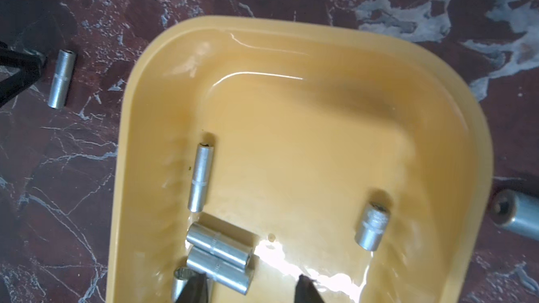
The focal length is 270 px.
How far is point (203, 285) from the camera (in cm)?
9.1
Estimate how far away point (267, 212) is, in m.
0.193
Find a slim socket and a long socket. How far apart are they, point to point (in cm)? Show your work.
Slim socket: at (204, 155), depth ≈ 19.2 cm
Long socket: at (209, 240), depth ≈ 19.4 cm
Difference across the image ≈ 5.7 cm
Depth difference = 19.4 - 19.2 = 0.2 cm
Distance = √(difference across the image² + depth difference²) = √(5.7² + 0.2²) = 5.7 cm
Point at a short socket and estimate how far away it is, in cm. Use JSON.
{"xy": [375, 220], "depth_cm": 16.1}
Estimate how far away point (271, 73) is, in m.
0.181
